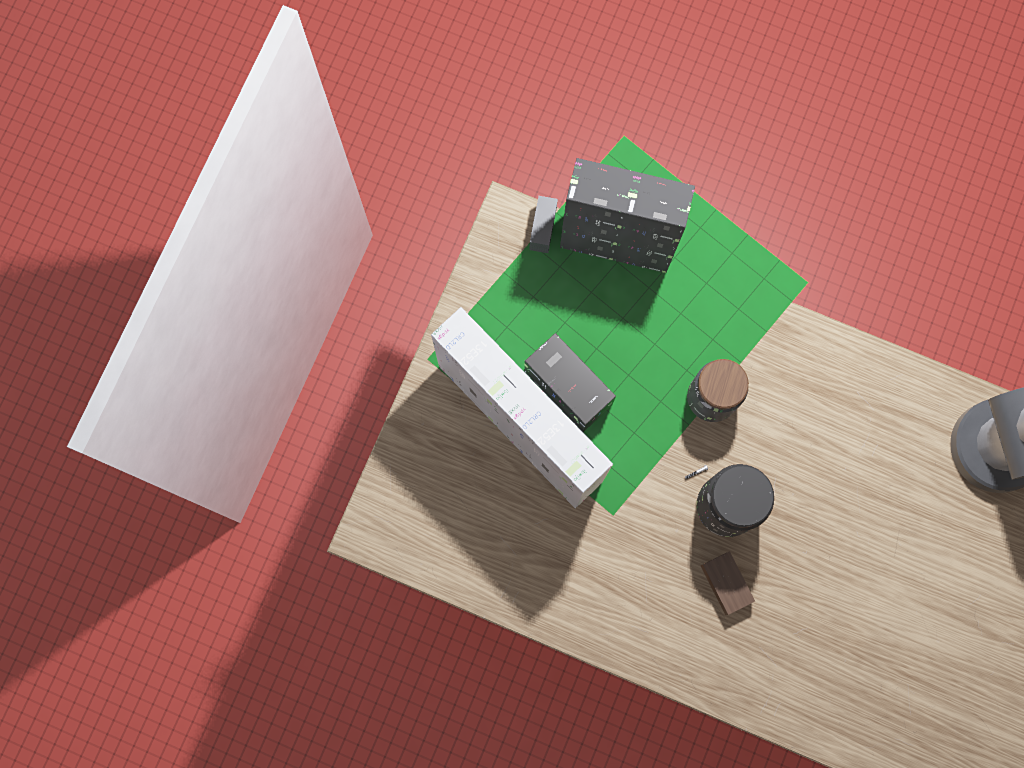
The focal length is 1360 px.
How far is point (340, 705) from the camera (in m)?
2.524
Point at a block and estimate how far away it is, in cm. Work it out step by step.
Position in the image: (543, 224)
Opposite edges: (538, 251), (548, 197)
Size in pixels = sqrt((548 - 538)^2 + (251 - 197)^2) = 55 px
Real size: about 8.0 cm
Depth = focal length * real size / size in pixels = 1360 * 8.0 / 55 = 197.8 cm
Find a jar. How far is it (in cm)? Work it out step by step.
Position in the image: (718, 390)
Opposite edges: (699, 371), (736, 409)
Size in pixels = sqrt((736 - 699)^2 + (409 - 371)^2) = 53 px
Real size: about 7.2 cm
Depth = focal length * real size / size in pixels = 1360 * 7.2 / 53 = 184.8 cm
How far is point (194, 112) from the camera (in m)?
2.740
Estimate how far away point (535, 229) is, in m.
1.971
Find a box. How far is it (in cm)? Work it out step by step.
Position in the image: (519, 408)
Opposite edges: (440, 327), (595, 488)
Size in pixels = sqrt((595 - 440)^2 + (488 - 327)^2) = 223 px
Real size: about 28.9 cm
Depth = focal length * real size / size in pixels = 1360 * 28.9 / 223 = 176.3 cm
